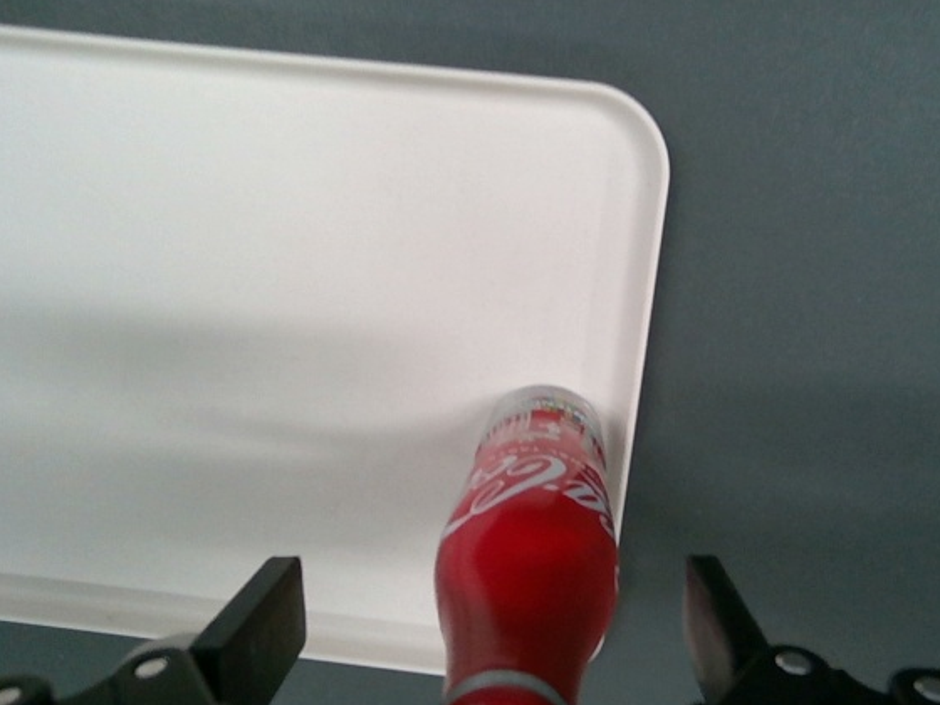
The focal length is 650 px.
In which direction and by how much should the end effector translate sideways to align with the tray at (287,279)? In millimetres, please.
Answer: left 95
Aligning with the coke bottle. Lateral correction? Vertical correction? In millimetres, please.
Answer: right 10, down 2
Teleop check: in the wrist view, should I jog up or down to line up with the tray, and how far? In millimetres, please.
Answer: up 66
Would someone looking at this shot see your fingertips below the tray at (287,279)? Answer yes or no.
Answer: yes
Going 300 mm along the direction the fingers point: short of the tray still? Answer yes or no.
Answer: no
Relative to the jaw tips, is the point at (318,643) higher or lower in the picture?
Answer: lower
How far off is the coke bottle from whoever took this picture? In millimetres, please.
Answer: 149
